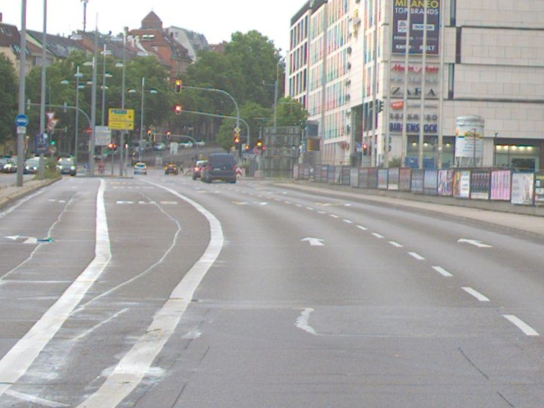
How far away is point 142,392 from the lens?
1643 cm

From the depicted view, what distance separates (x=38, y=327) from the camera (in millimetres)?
22423

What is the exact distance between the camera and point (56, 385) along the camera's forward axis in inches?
673

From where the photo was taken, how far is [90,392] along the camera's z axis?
16593mm

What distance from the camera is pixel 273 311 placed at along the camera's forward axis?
25.1 meters

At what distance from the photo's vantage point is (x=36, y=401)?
53.7 ft
